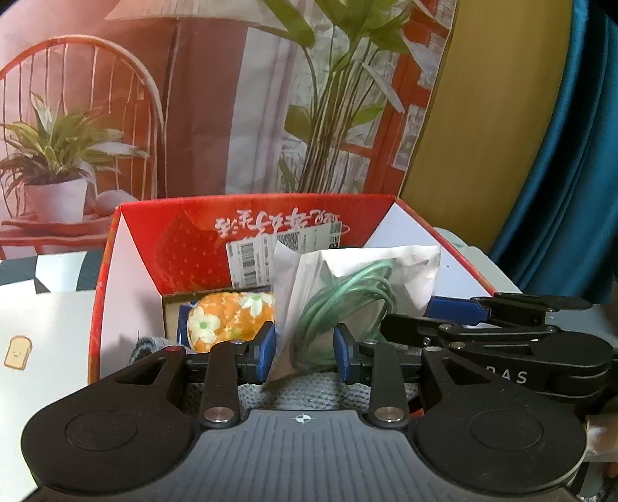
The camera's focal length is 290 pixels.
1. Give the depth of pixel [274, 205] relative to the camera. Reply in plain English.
About 10.7 inches.
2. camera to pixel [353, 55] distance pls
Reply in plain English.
It's roughly 15.6 inches from the lens.
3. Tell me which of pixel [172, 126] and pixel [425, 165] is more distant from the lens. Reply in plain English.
Looks like pixel [425, 165].
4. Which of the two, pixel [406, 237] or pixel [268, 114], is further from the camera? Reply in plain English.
Pixel [268, 114] is the more distant one.
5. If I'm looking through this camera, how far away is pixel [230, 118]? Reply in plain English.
The camera is 16.4 inches from pixel [230, 118].
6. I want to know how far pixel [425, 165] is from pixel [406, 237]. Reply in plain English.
My estimate is 14.6 inches.
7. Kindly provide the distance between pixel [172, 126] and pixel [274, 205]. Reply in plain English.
Straight line: 10.5 inches.
